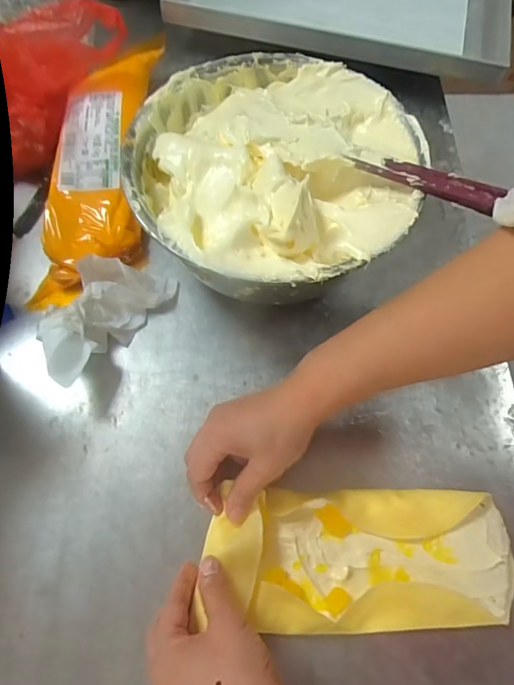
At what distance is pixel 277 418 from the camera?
0.34 m

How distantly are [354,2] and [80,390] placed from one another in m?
0.63

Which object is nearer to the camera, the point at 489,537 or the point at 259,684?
the point at 259,684

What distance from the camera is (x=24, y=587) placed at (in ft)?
1.16

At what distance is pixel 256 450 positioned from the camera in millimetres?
336

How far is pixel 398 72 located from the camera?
587mm

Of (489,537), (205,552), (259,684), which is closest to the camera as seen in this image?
(259,684)

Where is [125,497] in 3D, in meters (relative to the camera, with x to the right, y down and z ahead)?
(-0.110, 0.129, 0.386)

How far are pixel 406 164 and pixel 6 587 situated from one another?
469mm

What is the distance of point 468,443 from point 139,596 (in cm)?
30.5

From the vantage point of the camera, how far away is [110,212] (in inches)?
18.51

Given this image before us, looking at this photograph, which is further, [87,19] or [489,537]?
[87,19]

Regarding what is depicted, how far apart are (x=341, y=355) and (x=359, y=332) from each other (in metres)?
0.02

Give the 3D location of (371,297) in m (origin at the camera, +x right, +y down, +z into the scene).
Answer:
(0.119, -0.046, 0.479)

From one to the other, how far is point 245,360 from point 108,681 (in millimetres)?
270

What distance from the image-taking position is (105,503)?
383mm

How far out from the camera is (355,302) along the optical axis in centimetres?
47.5

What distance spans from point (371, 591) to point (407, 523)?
6.1 cm

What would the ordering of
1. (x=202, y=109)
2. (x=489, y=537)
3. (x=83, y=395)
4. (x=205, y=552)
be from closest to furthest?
(x=205, y=552) < (x=489, y=537) < (x=83, y=395) < (x=202, y=109)

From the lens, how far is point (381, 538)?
1.227 feet

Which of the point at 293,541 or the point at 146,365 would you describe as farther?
the point at 146,365

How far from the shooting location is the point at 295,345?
44.8 cm

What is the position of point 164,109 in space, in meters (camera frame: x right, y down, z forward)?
(-0.087, -0.219, 0.435)
